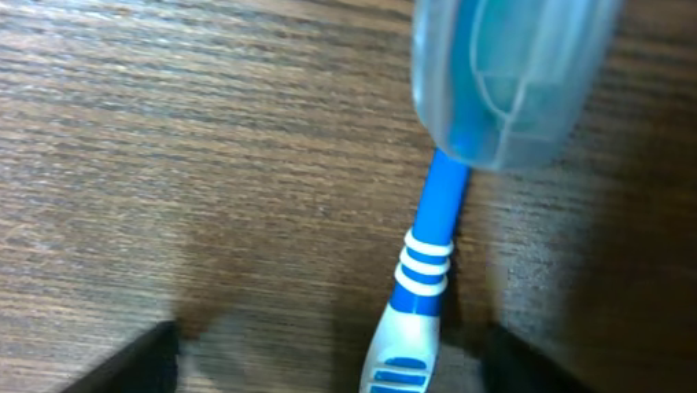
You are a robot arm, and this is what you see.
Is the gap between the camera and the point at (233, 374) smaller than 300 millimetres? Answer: Yes
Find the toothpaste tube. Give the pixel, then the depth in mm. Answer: Can't see any toothpaste tube
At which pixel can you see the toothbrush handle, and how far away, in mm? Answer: (421, 297), 81 millimetres
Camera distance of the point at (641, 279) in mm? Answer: Approximately 89 millimetres
